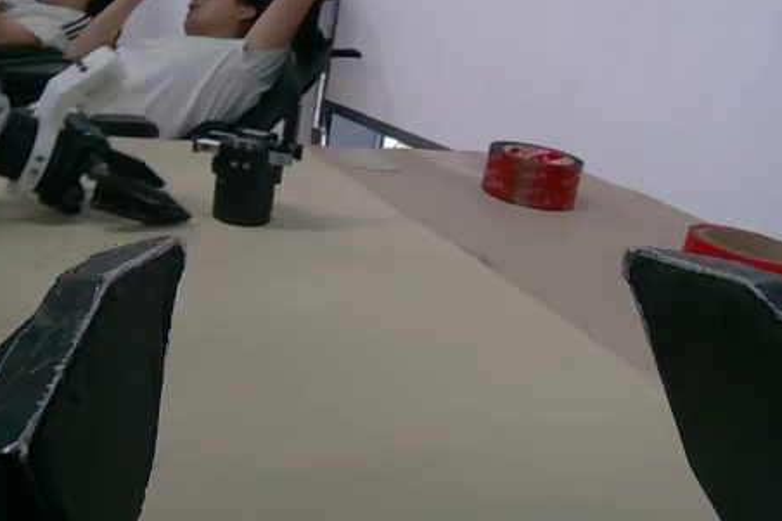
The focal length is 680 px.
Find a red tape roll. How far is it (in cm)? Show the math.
Pixel: (537, 177)
Edge pixels: (487, 166), (577, 186)
Size in the image = √((577 - 487)² + (186 - 166)²) = 92 px
Actual size ≈ 9.8 cm
Distance = focal length × actual size / size in the image = 680 × 9.8 / 92 = 72.4 cm
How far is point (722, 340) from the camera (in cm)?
8.1
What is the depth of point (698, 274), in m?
0.09
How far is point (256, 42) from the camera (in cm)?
146.9
